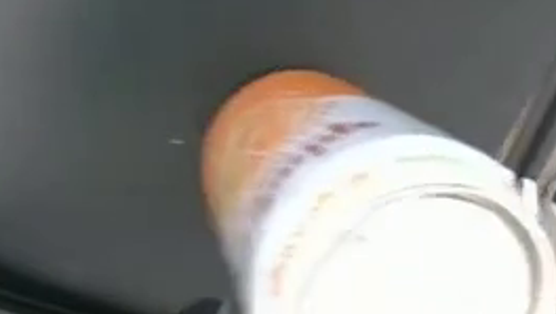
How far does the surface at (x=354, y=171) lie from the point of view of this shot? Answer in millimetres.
Maybe 127 millimetres.

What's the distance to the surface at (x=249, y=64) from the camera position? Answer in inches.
Somewhere near 9.0 inches.

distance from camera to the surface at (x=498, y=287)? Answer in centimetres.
Approximately 13.2 centimetres.

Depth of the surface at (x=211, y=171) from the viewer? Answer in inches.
8.2 inches or so.

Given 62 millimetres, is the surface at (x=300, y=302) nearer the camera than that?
No.

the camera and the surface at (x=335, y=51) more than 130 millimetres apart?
Yes.

